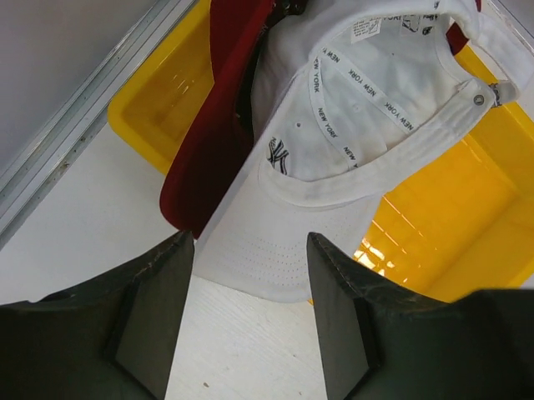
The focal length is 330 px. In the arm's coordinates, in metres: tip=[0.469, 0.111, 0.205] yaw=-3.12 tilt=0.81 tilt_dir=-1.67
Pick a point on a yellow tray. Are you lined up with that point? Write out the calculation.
Yellow tray: pixel (451, 233)
Spot straight below the gripper: (239, 216)
Error right in the picture ≈ 0.235 m
Error up in the picture ≈ -0.034 m
Picture right, in the arm's axes = (cos(yaw), sin(yaw)) = (cos(-3.12), sin(-3.12)) = (-1.000, -0.022)
Picture up, in the arm's axes = (-sin(yaw), cos(yaw)) = (0.022, -1.000)
Move = error right · picture right + error up · picture up = 0.235 · (-1.000, -0.022) + (-0.034) · (0.022, -1.000) = (-0.236, 0.029) m
Target = tip + move = (0.469, 0.111) + (-0.236, 0.029) = (0.233, 0.140) m
Distance to move = √((-0.236)² + 0.029²) = 0.238 m
Lined up (within 0.02 m)? 0.238 ≥ 0.02, so no
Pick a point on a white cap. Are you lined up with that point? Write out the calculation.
White cap: pixel (364, 96)
Spot straight below the gripper: (239, 216)
Error right in the picture ≈ 0.117 m
Error up in the picture ≈ 0.101 m
Picture right, in the arm's axes = (cos(yaw), sin(yaw)) = (cos(-3.12), sin(-3.12)) = (-1.000, -0.022)
Picture up, in the arm's axes = (-sin(yaw), cos(yaw)) = (0.022, -1.000)
Move = error right · picture right + error up · picture up = 0.117 · (-1.000, -0.022) + 0.101 · (0.022, -1.000) = (-0.115, -0.104) m
Target = tip + move = (0.469, 0.111) + (-0.115, -0.104) = (0.354, 0.007) m
Distance to move = √((-0.115)² + (-0.104)²) = 0.155 m
Lined up (within 0.02 m)? 0.155 ≥ 0.02, so no
